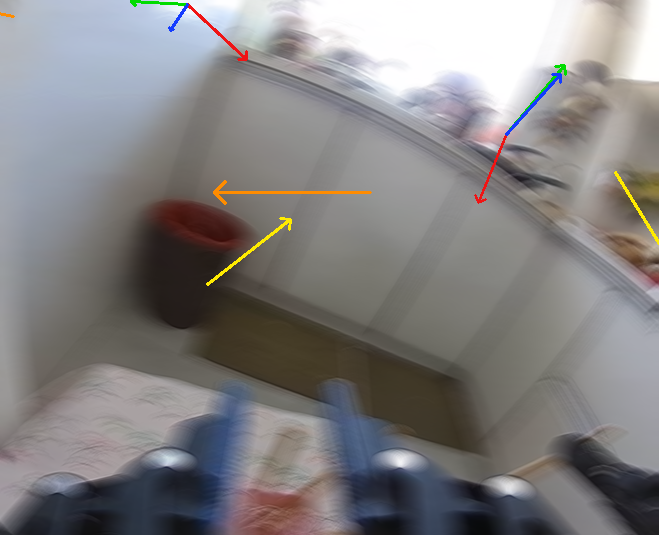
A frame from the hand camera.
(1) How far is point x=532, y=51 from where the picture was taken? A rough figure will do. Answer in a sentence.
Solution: Point x=532, y=51 lies at roughly 138 cm from the camera.
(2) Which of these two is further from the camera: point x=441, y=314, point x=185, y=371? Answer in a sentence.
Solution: Seen from the camera, of point x=441, y=314 and point x=185, y=371 the further one is point x=441, y=314.
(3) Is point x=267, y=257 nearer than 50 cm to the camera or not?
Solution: Nope.
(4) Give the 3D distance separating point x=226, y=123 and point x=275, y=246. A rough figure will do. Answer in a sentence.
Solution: In the real scene, point x=226, y=123 and point x=275, y=246 are separated by 41 cm, point to point.
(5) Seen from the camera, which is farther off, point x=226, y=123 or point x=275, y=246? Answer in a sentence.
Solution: From the camera's viewpoint, the farther of point x=226, y=123 and point x=275, y=246 is point x=275, y=246.
